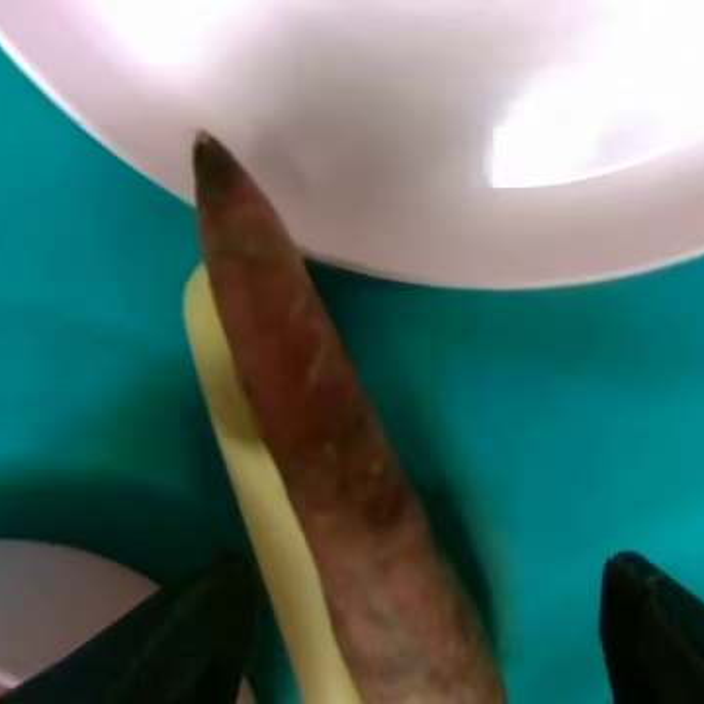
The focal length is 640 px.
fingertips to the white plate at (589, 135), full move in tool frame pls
Right 0.029 m, up 0.057 m, forward 0.048 m.
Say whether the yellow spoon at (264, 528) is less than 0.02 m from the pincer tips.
No.
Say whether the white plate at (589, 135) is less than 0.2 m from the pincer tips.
Yes.
